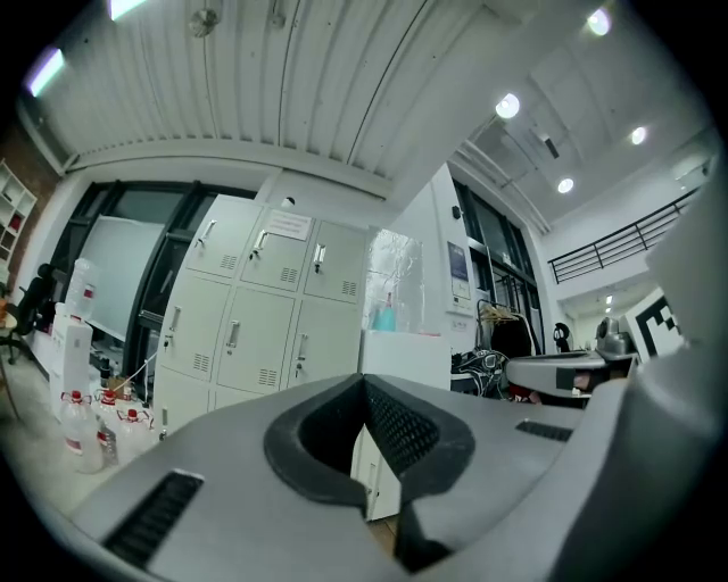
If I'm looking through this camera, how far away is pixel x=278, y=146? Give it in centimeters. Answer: 133
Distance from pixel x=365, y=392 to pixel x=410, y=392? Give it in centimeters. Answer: 3
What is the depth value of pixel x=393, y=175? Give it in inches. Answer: 66
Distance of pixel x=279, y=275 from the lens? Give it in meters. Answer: 0.73
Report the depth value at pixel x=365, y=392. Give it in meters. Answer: 0.10
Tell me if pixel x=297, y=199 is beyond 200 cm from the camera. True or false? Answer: False.
